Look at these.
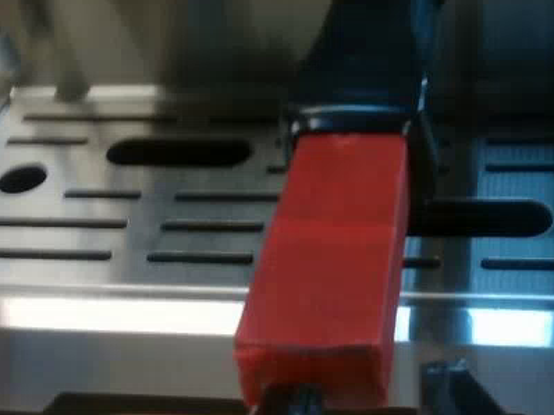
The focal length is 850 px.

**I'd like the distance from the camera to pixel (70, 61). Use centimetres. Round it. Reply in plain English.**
Its depth is about 36 cm.

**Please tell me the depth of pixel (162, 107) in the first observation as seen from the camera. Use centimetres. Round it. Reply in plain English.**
It's 36 cm away.

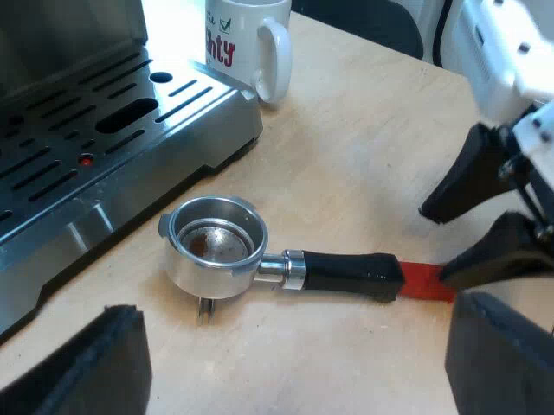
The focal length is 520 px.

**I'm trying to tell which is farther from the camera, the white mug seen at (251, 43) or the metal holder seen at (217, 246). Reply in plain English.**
The white mug is farther.

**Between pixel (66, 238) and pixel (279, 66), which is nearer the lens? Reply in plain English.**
The closer one is pixel (66, 238).

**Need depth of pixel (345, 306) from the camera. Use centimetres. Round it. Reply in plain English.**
Somewhere near 36 cm.

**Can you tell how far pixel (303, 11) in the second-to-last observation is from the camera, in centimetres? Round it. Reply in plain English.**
Depth: 33 cm.

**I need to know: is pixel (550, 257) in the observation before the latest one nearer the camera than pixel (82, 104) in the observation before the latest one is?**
Yep.

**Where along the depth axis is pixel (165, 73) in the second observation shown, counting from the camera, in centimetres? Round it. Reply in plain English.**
The camera is 44 cm from pixel (165, 73) in the second observation shown.

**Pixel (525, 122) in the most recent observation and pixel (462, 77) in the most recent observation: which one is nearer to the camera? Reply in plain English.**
Pretty sure it's pixel (525, 122) in the most recent observation.

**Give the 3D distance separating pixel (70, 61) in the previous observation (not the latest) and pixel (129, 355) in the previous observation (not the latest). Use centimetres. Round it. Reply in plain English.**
My estimate is 14 cm.

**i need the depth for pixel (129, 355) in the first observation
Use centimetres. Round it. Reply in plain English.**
Roughly 28 cm from the viewpoint.

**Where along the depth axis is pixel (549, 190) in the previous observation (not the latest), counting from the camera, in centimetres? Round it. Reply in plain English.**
Close to 28 cm.

